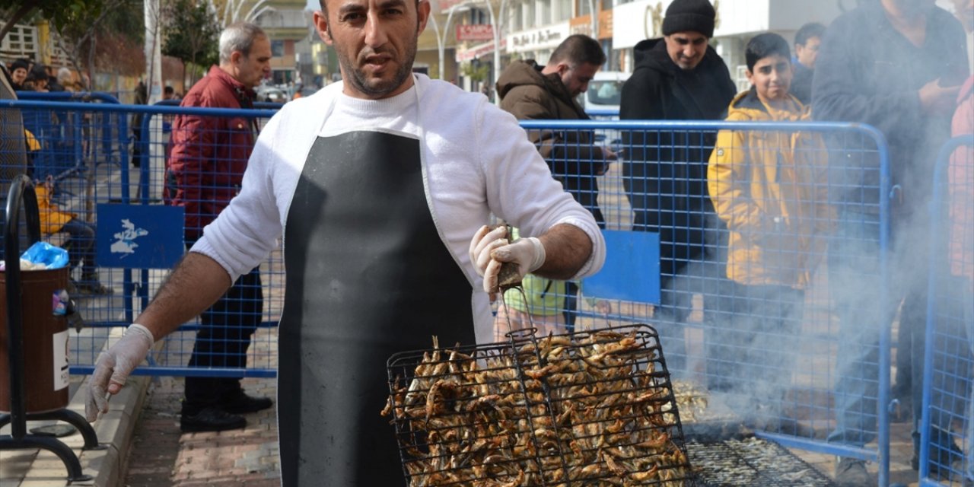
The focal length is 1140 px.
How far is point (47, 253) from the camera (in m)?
5.129
